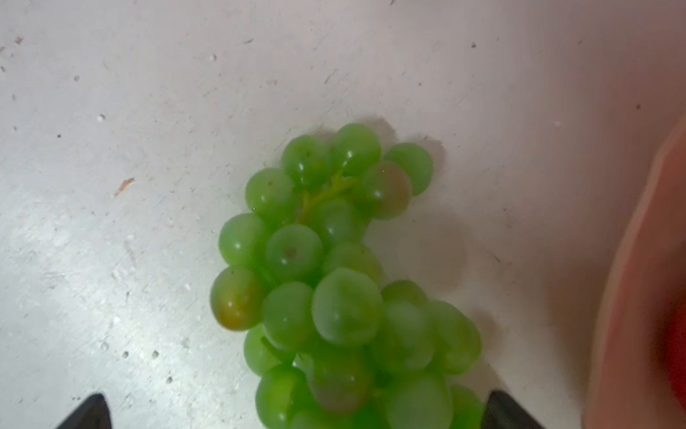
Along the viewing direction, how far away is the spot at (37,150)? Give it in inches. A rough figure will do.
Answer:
Approximately 6 inches
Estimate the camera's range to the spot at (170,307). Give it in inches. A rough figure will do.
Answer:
Approximately 7 inches
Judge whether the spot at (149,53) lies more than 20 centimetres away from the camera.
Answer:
No
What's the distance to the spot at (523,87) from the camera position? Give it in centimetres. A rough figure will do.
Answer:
Approximately 18 centimetres
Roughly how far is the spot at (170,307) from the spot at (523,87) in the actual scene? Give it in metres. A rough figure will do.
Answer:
Approximately 0.16 metres
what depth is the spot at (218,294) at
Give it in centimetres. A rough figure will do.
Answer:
Approximately 13 centimetres
